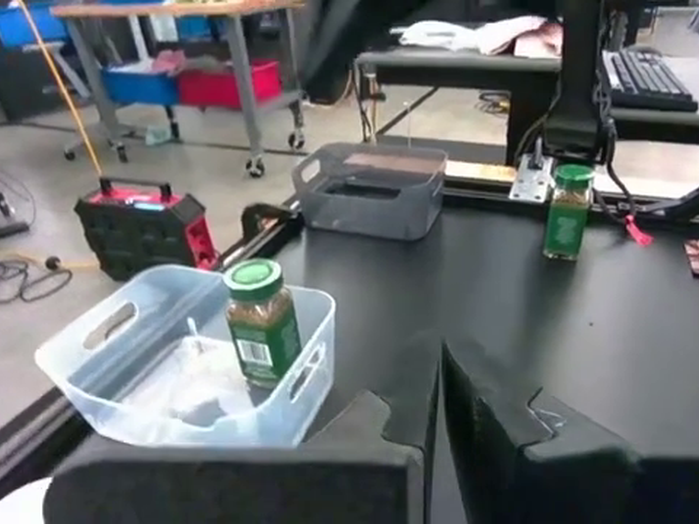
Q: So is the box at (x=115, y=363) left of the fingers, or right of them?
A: Left
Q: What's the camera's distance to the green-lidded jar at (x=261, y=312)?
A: Approximately 369 mm
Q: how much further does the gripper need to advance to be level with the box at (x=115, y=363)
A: Approximately 257 mm
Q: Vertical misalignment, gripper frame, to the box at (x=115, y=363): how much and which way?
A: Down by 163 mm
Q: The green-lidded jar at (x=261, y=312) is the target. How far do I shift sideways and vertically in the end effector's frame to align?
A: Left by 116 mm, down by 104 mm
